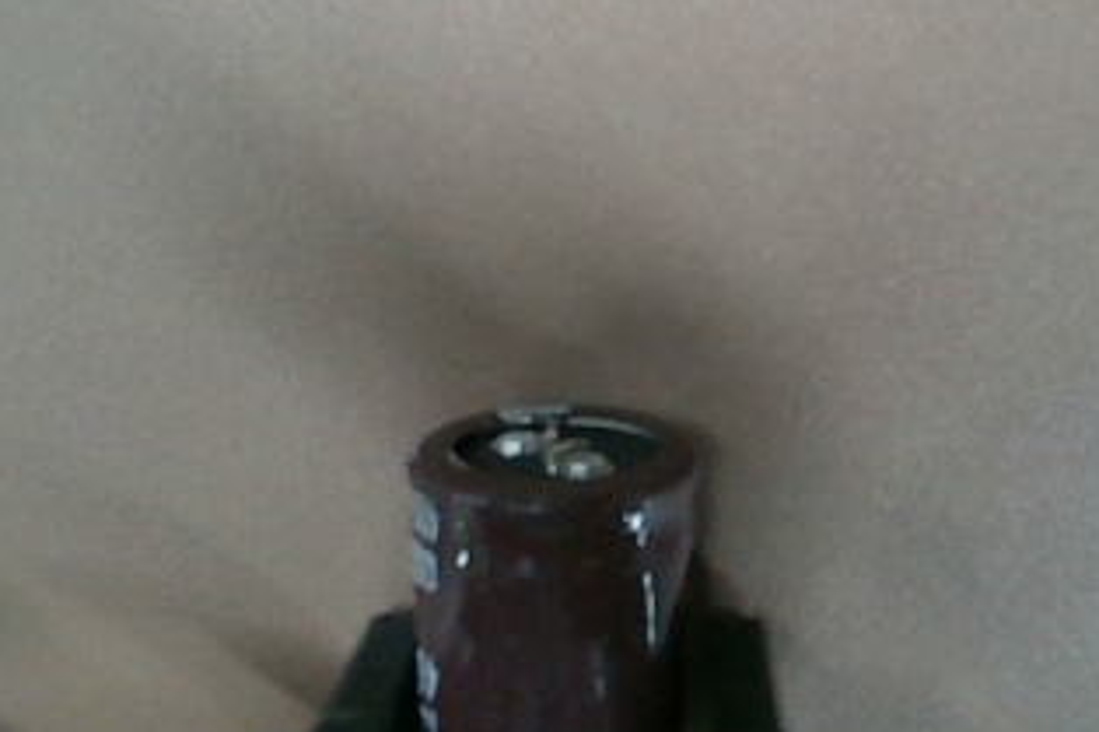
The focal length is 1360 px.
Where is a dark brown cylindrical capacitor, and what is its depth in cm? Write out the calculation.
Position in the image: (554, 583)
Endpoints: (425, 730), (684, 730)
Apparent size = 684 - 425 = 259 px
Physical size ≈ 2.6 cm
Depth = focal length * physical size / apparent size = 1360 * 2.6 / 259 = 13.7 cm
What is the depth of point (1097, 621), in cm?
15.9
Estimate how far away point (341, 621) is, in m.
0.160
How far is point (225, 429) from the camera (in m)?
0.156
